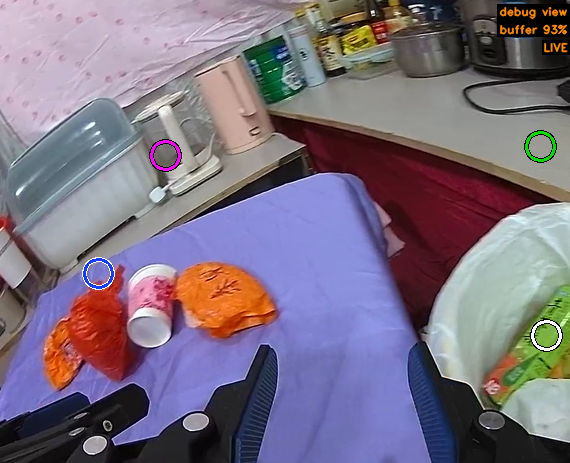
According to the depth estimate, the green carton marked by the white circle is 268 millimeters from the camera.
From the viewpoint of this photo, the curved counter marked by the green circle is 344 millimeters away.
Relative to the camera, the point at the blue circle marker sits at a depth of 579 millimeters.
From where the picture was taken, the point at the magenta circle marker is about 865 millimeters away.
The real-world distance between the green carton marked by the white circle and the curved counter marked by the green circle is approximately 233 millimeters.
